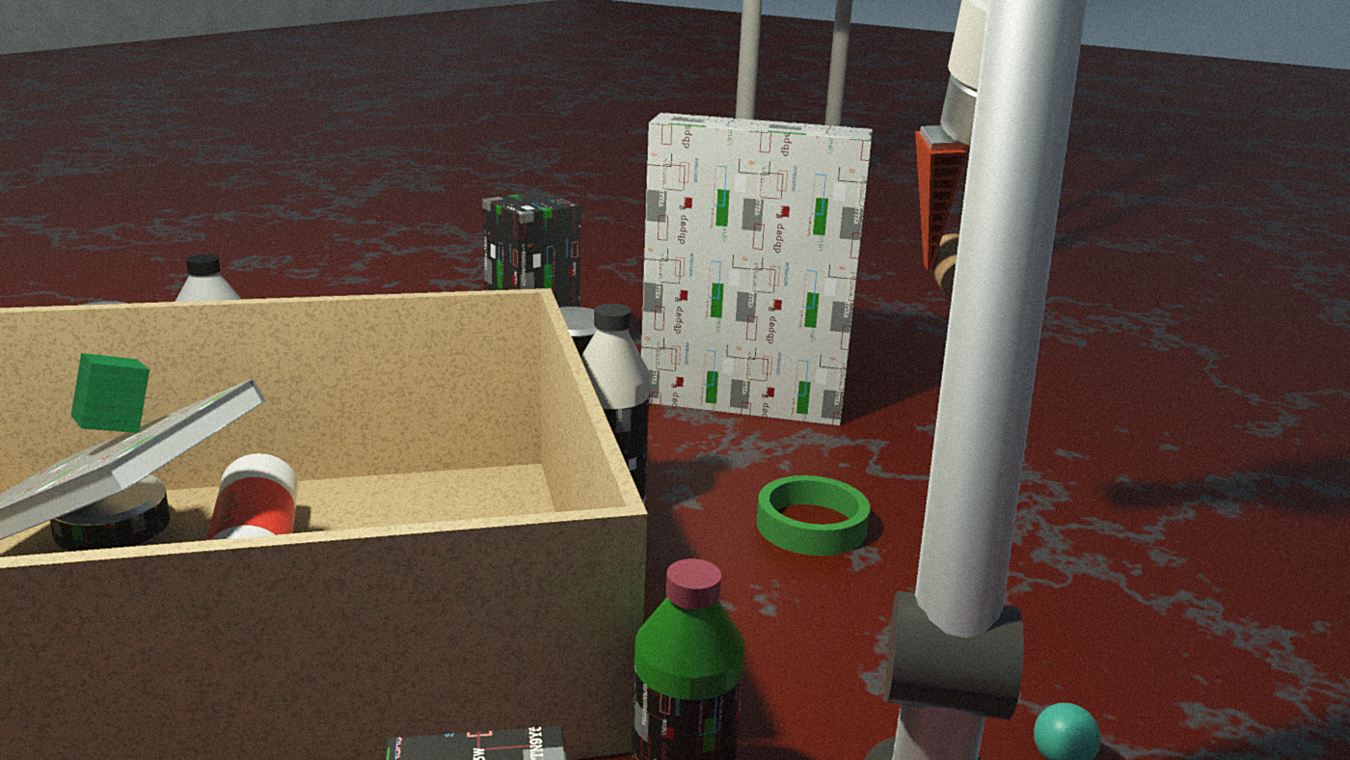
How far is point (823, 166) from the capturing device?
1.070 meters

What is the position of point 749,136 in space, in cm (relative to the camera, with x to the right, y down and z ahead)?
(7.0, -22.9, 107.2)

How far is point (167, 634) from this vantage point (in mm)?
606

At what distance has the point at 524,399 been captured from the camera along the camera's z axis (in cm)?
102.8

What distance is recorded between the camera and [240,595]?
607mm

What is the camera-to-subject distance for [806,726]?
0.741 meters

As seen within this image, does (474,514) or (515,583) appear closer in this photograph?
(515,583)

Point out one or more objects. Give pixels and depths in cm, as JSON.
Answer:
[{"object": "can", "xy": [116, 520], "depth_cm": 87.4}, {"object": "box", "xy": [751, 263], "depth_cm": 111.9}]

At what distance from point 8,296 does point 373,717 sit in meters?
1.042

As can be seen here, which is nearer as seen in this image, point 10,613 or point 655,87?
point 10,613

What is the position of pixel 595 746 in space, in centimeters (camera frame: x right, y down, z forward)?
(-4.9, 22.7, 70.4)

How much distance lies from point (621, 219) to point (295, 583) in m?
1.313

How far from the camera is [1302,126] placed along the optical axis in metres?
2.994

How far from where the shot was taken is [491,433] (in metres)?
1.033

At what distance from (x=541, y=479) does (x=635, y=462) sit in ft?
0.389

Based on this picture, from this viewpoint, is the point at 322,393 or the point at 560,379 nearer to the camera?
the point at 560,379

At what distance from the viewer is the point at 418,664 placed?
650mm

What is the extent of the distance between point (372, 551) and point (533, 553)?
0.087 metres
